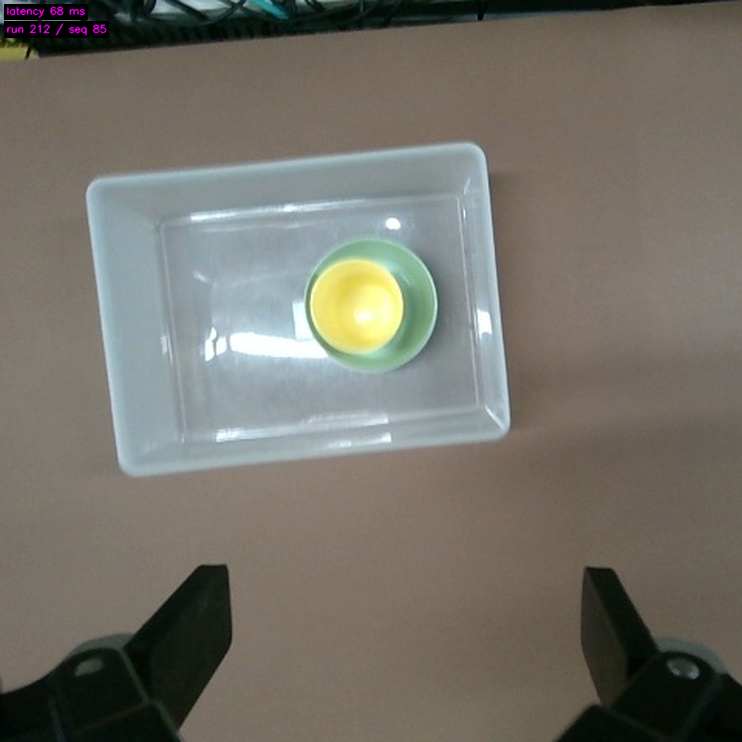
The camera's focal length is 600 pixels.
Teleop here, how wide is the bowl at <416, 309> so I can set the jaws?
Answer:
0.115 metres or so.
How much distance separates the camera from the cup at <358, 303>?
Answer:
It's about 0.501 metres away.
